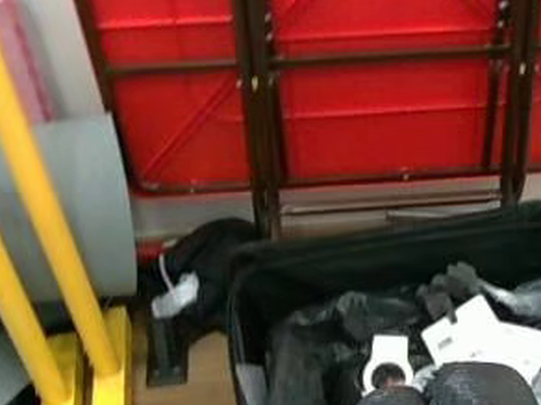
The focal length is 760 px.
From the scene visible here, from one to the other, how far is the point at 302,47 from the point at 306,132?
140 millimetres

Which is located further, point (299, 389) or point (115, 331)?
point (115, 331)

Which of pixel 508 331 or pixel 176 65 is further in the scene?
pixel 176 65

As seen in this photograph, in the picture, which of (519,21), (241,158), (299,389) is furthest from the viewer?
(241,158)

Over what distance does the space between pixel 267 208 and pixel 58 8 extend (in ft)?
1.356

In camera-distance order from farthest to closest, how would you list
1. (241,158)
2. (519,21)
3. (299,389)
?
(241,158) > (519,21) > (299,389)

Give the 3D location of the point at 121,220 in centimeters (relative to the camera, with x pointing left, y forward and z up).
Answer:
(20.4, 109.7, -2.8)

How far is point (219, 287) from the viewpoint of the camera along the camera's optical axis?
4.188 ft

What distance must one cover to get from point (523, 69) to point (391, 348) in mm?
451

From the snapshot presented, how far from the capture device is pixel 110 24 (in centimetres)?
112.5

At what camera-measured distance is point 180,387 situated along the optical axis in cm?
121.5

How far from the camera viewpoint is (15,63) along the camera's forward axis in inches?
45.34

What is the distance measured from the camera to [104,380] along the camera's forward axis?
1169 millimetres

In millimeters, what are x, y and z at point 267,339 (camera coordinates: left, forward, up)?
(2, 938, -171)

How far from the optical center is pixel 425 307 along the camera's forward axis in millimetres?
981

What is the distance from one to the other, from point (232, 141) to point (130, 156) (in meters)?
0.162

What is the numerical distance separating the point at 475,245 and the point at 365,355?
21.0cm

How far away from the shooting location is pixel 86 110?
4.125ft

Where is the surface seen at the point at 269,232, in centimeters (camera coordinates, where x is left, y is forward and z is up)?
(-0.1, 123.4, -4.9)

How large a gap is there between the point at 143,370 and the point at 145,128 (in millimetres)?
389

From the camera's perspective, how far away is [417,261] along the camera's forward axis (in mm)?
994

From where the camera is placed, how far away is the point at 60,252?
103.5 cm

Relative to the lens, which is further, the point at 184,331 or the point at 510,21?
the point at 184,331
